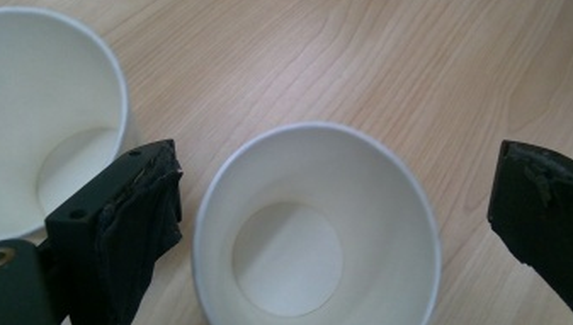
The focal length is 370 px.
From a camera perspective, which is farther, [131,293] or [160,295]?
[160,295]

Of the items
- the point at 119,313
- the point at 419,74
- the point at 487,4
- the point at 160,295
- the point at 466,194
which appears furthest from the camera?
the point at 487,4

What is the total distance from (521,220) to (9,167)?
0.616ft

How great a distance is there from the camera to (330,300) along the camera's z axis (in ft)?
0.563

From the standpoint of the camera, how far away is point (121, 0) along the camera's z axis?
214 millimetres

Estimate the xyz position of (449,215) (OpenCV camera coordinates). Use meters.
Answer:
(0.087, 0.028, 0.194)

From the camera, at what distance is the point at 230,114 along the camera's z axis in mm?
199

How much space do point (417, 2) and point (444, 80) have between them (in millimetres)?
58

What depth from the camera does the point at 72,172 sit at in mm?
182

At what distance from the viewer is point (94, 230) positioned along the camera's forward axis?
0.207 ft

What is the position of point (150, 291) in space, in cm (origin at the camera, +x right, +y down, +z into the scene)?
(-6.1, 5.8, 17.0)

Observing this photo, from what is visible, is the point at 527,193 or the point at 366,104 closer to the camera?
the point at 527,193

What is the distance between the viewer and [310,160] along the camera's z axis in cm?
14.0

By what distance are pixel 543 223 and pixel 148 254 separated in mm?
83

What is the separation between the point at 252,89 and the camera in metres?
0.205

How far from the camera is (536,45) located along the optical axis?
23.5cm

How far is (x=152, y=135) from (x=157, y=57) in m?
0.047

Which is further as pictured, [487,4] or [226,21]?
[487,4]

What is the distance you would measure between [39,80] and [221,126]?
0.082m

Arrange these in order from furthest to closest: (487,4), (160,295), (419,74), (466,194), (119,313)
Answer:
(487,4) → (419,74) → (466,194) → (160,295) → (119,313)

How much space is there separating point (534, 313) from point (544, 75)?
145mm

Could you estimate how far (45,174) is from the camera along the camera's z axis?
18.1 cm

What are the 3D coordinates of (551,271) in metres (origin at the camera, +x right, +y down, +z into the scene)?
(0.055, 0.023, 0.075)
